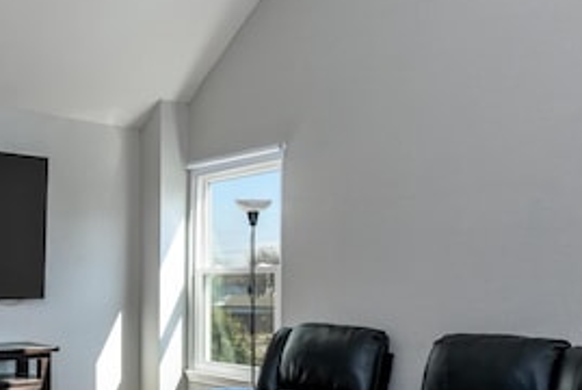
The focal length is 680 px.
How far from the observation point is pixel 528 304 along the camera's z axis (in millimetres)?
3360

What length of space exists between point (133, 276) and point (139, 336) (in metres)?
0.47

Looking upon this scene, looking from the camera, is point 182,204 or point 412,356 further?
point 182,204

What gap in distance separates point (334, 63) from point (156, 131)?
1.47 metres

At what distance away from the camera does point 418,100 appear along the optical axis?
3.86 meters

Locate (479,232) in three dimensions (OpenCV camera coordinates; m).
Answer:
(0.87, 0.20, 3.56)

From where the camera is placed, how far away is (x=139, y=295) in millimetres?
5043

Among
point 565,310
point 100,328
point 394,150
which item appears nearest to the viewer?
point 565,310

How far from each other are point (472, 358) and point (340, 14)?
84.3 inches

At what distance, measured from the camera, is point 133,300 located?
16.4 feet

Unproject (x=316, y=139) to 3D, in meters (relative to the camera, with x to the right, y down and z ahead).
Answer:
(0.13, -0.32, 4.31)

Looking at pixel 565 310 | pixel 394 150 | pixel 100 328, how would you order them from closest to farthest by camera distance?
pixel 565 310, pixel 394 150, pixel 100 328

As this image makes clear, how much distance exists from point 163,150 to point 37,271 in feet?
4.23

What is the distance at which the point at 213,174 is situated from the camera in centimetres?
510

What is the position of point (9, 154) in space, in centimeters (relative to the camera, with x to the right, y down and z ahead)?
(-186, -28, 430)

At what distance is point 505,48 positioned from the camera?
141 inches

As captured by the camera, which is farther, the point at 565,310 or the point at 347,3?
the point at 347,3

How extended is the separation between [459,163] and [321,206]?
88cm

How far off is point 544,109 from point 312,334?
157 centimetres

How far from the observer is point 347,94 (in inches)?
165

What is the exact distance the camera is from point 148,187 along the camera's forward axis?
16.6 ft

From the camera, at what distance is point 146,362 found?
16.2ft
